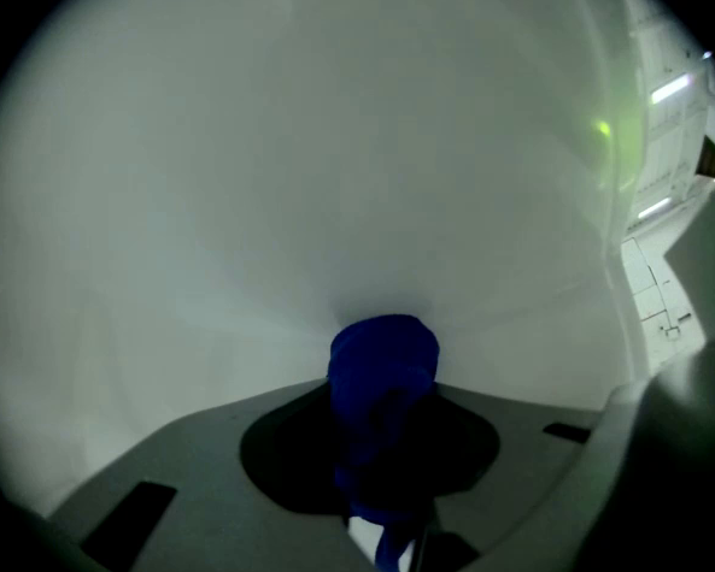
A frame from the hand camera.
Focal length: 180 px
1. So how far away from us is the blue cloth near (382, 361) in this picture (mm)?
It's about 77 millimetres away.
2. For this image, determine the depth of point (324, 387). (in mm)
About 81 millimetres.
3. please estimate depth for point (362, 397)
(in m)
0.073 metres.
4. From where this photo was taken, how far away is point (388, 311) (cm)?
8.9 centimetres or so.
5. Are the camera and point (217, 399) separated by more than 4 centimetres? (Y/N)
Y
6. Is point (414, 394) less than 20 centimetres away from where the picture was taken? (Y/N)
Y
